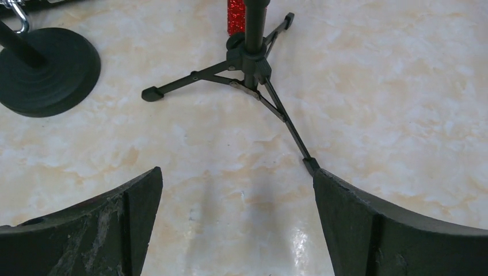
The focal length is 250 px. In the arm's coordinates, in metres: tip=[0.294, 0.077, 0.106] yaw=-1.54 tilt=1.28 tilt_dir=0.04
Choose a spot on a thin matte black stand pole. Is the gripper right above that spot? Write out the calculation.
Thin matte black stand pole: pixel (250, 46)
Where the gripper would land: (240, 200)
Offset right in the picture ≈ 0.008 m
Offset up in the picture ≈ 0.106 m
Picture right, in the arm's axes = (cos(yaw), sin(yaw)) = (cos(-1.54), sin(-1.54)) = (0.031, -1.000)
Picture up, in the arm's axes = (-sin(yaw), cos(yaw)) = (1.000, 0.031)
Move = offset right × picture right + offset up × picture up = 0.008 × (0.031, -1.000) + 0.106 × (1.000, 0.031) = (0.106, -0.005) m
Target = tip + move = (0.294, 0.077) + (0.106, -0.005) = (0.400, 0.072) m
Distance to move = √(0.106² + (-0.005)²) = 0.106 m
Lined up (within 0.02 m)? 0.106 ≥ 0.02, so no
